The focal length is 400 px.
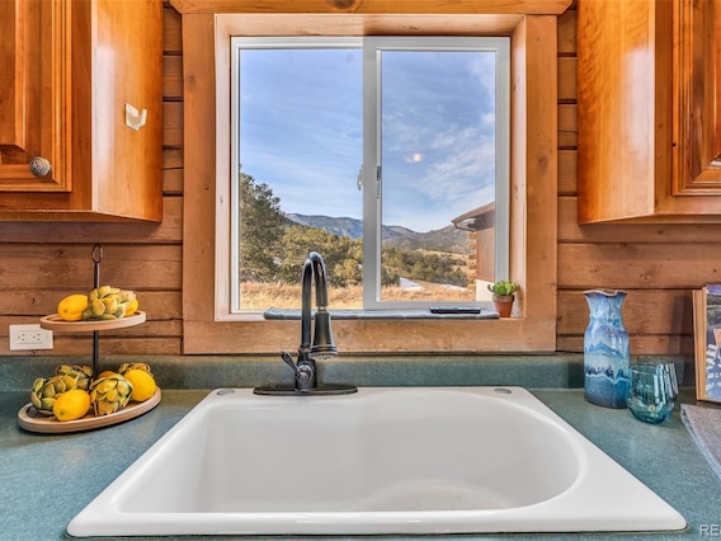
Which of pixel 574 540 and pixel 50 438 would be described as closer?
pixel 574 540

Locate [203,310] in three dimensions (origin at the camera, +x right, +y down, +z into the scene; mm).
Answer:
(-452, 116, 1167)

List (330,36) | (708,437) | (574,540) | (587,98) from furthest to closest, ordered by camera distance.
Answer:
(330,36) > (587,98) > (708,437) > (574,540)

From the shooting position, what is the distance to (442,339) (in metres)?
1.16

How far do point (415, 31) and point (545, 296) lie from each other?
0.93m

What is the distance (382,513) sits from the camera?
0.56m

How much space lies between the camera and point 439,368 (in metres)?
1.13

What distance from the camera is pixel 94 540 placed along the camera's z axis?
54cm

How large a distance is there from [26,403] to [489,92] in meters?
1.63

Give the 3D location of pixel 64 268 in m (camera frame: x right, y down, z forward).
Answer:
(-0.86, -0.01, 1.18)

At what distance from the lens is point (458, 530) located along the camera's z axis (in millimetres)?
532

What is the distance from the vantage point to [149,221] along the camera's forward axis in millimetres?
1175

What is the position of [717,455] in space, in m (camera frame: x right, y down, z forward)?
(0.66, 0.34, 0.71)

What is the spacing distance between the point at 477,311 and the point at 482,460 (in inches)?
16.1

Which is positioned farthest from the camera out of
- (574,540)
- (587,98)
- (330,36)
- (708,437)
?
(330,36)

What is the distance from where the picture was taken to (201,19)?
1.16m

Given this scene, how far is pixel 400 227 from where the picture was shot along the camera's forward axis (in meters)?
1.35

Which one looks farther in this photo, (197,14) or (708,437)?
(197,14)

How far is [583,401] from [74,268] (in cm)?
147

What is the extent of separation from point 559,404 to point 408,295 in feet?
1.81

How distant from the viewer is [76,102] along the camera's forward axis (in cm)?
86

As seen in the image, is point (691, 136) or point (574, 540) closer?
point (574, 540)

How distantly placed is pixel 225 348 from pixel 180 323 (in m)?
0.16
